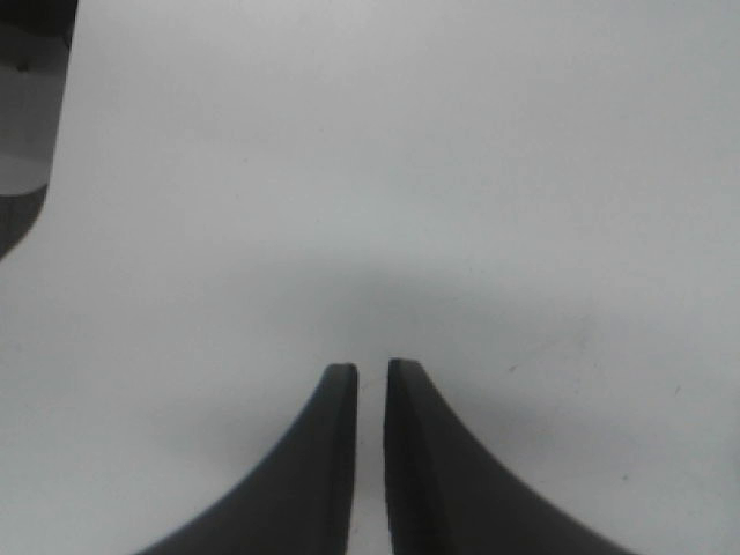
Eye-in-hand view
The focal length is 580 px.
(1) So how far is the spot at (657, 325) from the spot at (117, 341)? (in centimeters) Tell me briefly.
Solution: The estimated distance from the spot at (117, 341) to the spot at (657, 325) is 22.6 cm.
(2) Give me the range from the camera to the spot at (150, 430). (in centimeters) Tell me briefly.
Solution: In camera coordinates, the spot at (150, 430) has a depth of 24.9 cm.
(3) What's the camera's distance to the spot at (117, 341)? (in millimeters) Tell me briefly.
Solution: From the viewpoint of this photo, the spot at (117, 341) is 239 mm away.
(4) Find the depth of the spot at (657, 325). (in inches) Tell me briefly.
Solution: The spot at (657, 325) sits 9.7 in from the camera.
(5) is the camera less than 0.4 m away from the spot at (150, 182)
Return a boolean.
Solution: true
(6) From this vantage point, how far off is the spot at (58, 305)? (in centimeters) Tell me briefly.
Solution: From where the picture was taken, the spot at (58, 305) is about 23.5 cm away.
